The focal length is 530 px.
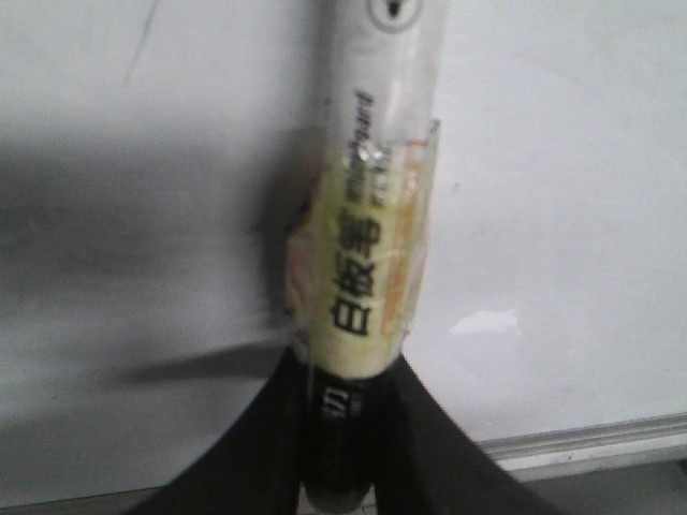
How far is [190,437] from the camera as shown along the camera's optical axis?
0.451 feet

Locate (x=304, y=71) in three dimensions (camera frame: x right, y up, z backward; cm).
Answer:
(-0.6, 2.7, -8.6)

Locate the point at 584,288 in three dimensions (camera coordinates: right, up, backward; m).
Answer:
(0.059, -0.013, -0.130)

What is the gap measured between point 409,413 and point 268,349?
0.047 m

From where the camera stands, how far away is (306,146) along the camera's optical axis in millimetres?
94

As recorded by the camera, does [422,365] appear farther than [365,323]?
Yes

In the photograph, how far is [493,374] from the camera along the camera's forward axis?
0.470ft

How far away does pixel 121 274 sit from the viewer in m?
0.104

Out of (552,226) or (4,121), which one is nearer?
(4,121)

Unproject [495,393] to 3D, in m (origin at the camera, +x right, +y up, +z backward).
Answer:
(0.042, -0.044, -0.148)

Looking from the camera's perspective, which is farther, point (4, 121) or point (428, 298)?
point (428, 298)

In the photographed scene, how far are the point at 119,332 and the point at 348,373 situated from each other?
0.055 meters

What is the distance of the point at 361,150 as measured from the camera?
0.233 feet

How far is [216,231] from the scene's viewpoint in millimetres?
102

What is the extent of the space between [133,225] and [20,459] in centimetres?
7.7

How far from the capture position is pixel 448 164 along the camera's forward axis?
0.102m

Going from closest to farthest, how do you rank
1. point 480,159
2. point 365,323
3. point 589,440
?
point 365,323 < point 480,159 < point 589,440

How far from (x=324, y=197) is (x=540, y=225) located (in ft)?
0.196

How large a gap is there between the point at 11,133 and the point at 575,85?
0.316 ft

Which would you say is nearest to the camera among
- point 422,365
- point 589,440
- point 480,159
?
point 480,159

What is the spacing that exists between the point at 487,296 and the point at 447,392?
3.4 centimetres

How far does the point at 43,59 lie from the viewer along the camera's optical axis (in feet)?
0.261

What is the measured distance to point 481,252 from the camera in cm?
11.7
